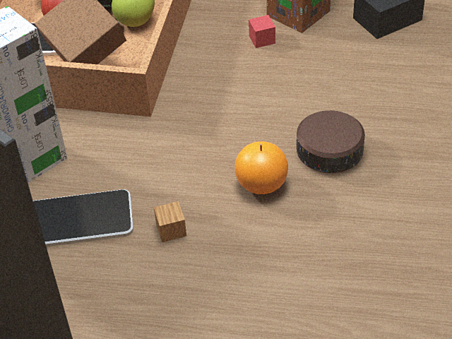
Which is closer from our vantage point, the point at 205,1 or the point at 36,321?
the point at 36,321

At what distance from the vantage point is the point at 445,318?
3.280 feet

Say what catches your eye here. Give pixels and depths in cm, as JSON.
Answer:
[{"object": "phone", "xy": [85, 217], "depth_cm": 111.1}, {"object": "cube", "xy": [262, 31], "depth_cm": 131.2}]

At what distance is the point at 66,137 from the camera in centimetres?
121.9

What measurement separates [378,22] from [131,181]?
0.43 meters

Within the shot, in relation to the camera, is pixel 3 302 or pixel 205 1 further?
pixel 205 1

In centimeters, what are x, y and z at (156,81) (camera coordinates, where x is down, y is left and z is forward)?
(-11.9, 9.4, 124.9)

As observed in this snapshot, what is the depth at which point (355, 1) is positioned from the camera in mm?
1344

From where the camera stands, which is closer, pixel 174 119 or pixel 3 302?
pixel 3 302

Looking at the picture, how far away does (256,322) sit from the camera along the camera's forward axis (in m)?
1.01

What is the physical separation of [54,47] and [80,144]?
0.448 feet

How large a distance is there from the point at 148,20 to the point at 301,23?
0.23 meters

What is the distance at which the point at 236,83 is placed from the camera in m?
1.28

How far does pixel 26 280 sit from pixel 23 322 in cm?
8.7

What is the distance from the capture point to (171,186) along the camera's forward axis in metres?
1.15

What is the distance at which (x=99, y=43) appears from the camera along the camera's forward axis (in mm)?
1224

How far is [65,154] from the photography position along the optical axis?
1.18 meters

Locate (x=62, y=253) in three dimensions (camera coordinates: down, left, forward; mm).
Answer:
(98, 191, 1084)
